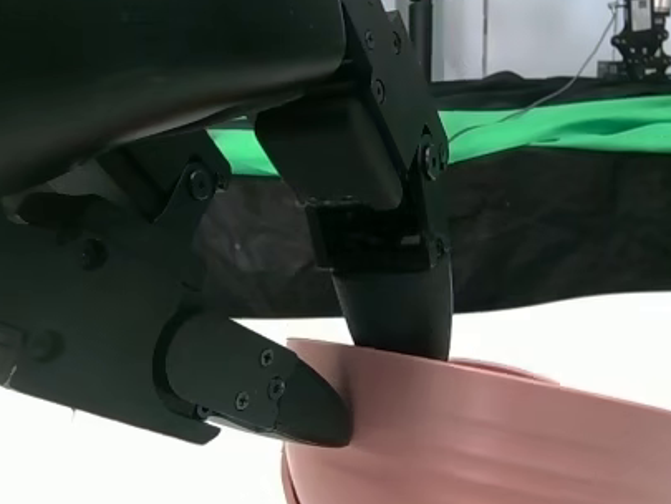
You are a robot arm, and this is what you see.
1. Can you tell if the spot at (592, 339) is closer to the camera than the spot at (154, 277)?
no
2. So how much further back is the spot at (645, 370) than the spot at (358, 135), then?
0.290m
3. The spot at (426, 466) further away than the spot at (522, 17)?
no
4. camera to the spot at (153, 92) distance pls
0.068m
5. How far apart are the spot at (358, 135) and the spot at (154, 277) in real space, point to point?
0.041m
